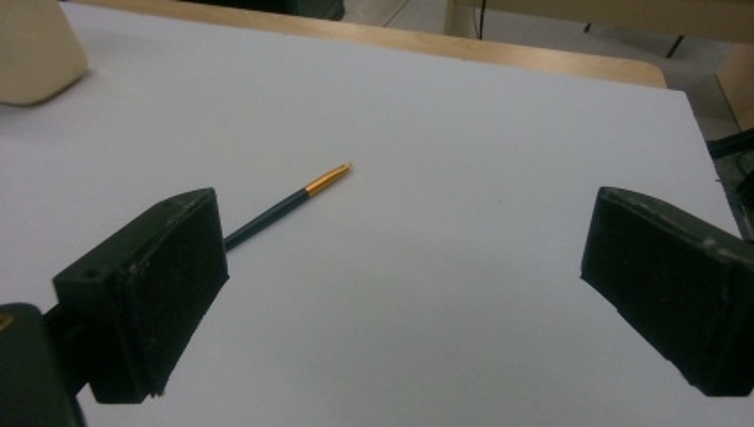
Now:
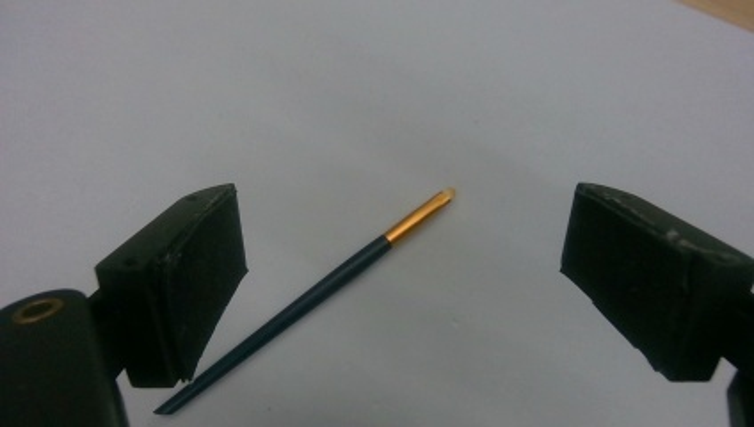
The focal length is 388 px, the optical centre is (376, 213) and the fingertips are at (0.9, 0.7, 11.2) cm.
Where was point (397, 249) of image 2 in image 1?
[314, 198]
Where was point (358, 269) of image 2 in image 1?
[285, 211]
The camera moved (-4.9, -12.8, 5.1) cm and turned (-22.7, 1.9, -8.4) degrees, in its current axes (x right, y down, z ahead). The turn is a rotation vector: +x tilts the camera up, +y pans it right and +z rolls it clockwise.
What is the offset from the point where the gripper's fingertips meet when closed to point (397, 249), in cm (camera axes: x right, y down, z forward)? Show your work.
Same point in image 1: (314, 198)
Lens distortion: small
Without the rotation = (314, 198) rotated by (22.7, -1.9, 8.4) degrees = (309, 21)
Parallax in y = 21 - 249 = -228 px
Pixels from centre = 21 - 213 = -192 px
Depth = (focal length × move down - pixels from centre × move ahead) / parallax = (388 × (-12.8) - (-192) × 5.1) / (-228) = (-4966.4 - (-979.2)) / (-228) = -3987.2 / (-228) = 17.5 cm
Right of the camera = (x - centre x) × depth / focal length = (397 - 376) × 17.5 / 388 = 0.9 cm
Down from the camera = (y - centre y) × depth / focal length = (249 - 213) × 17.5 / 388 = 1.6 cm
Offset = (right, down, depth) - fingertips = (0.9, 1.6, 17.5) - (0.9, 0.7, 11.2) = (0.0, 0.9, 6.3) cm
If I closed now, would that point be between the fingertips? no
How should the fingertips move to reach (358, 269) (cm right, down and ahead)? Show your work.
Same point in image 1: (285, 211)
Lens distortion: small
Without the rotation = (285, 211) rotated by (22.7, -1.9, 8.4) degrees = (275, 32)
Parallax in y = 32 - 269 = -237 px
Pixels from centre = 32 - 213 = -181 px
Depth = (focal length × move down - pixels from centre × move ahead) / parallax = (388 × (-12.8) - (-181) × 5.1) / (-237) = (-4966.4 - (-923.1)) / (-237) = -4043.3 / (-237) = 17.1 cm
Right of the camera = (x - centre x) × depth / focal length = (358 - 376) × 17.1 / 388 = -0.8 cm
Down from the camera = (y - centre y) × depth / focal length = (269 - 213) × 17.1 / 388 = 2.5 cm
Offset = (right, down, depth) - fingertips = (-0.8, 2.5, 17.1) - (0.9, 0.7, 11.2) = (-1.7, 1.8, 5.9) cm
If I closed now, would that point be between the fingertips? no
